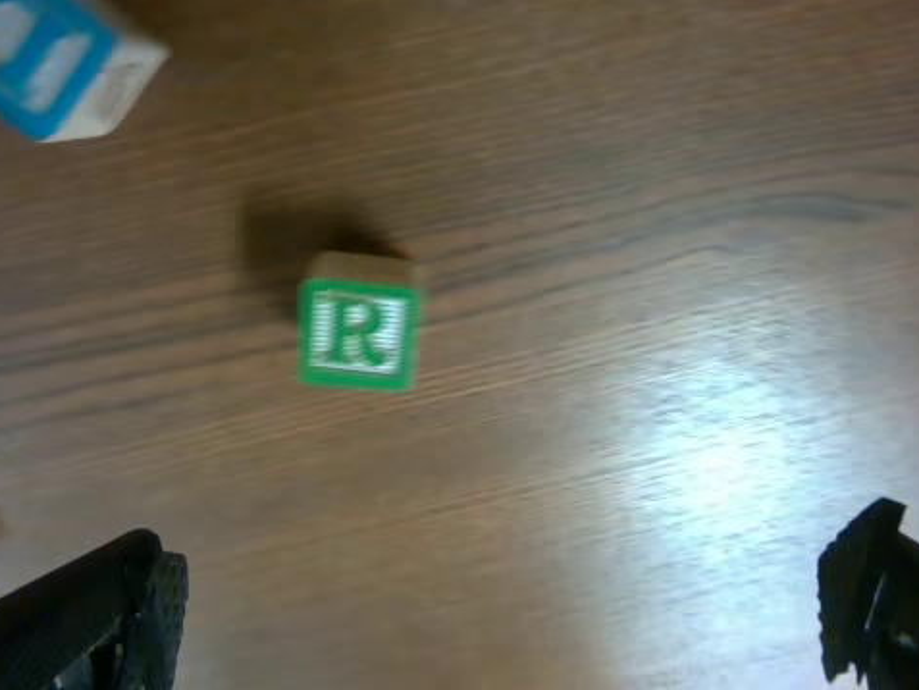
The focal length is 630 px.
Compared to 2 cm, is the block at (359, 317) wider? Yes or no?
Answer:
Yes.
So how far away from us is the block at (359, 317) in this picture (cm)?
Answer:
16.6 cm.
